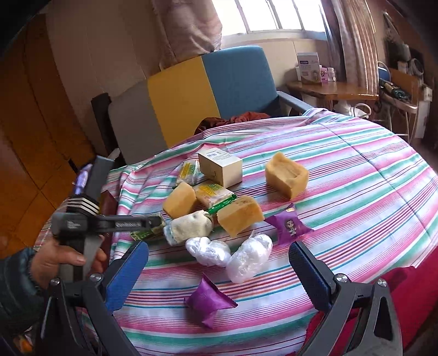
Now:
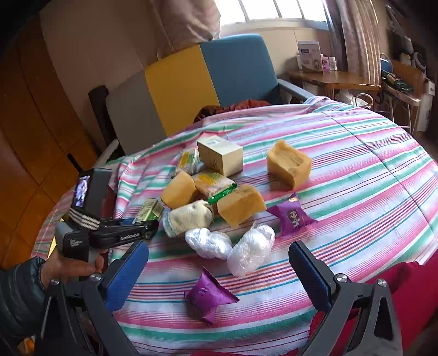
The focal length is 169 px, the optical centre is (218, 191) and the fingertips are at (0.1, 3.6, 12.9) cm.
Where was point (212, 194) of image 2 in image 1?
[212, 205]
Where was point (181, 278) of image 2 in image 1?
[181, 284]
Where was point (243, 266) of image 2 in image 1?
[242, 272]
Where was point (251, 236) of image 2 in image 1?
[249, 244]
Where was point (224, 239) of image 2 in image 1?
[224, 247]
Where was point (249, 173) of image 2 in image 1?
[248, 184]
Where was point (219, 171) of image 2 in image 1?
[219, 182]
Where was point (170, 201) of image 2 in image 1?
[171, 211]
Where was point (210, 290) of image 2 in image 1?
[210, 295]
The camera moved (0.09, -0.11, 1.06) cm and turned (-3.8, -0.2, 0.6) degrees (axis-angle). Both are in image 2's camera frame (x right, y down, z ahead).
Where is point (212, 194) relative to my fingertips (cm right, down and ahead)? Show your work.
Same point in image 1: (212, 205)
Lens distortion: small
Without the rotation = (212, 205) rotated by (3.8, 0.2, -0.6) degrees = (213, 194)
Parallax in x = 213 - 212 = 1 px, too small to triangulate
Estimated depth ~ 27.3 cm
Right of the camera = (x - centre x) * depth / focal length = (212 - 218) * 27.3 / 169 = -1.0 cm
Down from the camera = (y - centre y) * depth / focal length = (194 - 191) * 27.3 / 169 = 0.5 cm
Offset = (right, down, depth) - fingertips = (-1.0, 0.5, 27.3) - (0.1, 3.6, 12.9) = (-1.1, -3.1, 14.4) cm
Between the fingers? no
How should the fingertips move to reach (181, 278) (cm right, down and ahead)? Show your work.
Same point in image 1: (181, 284)
Lens distortion: too large to triangulate
Estimated depth ~ 21.3 cm
Right of the camera ~ -5.2 cm
Down from the camera ~ 12.3 cm
Offset = (right, down, depth) - fingertips = (-5.2, 12.3, 21.3) - (0.1, 3.6, 12.9) = (-5.3, 8.7, 8.4) cm
Between the fingers? no
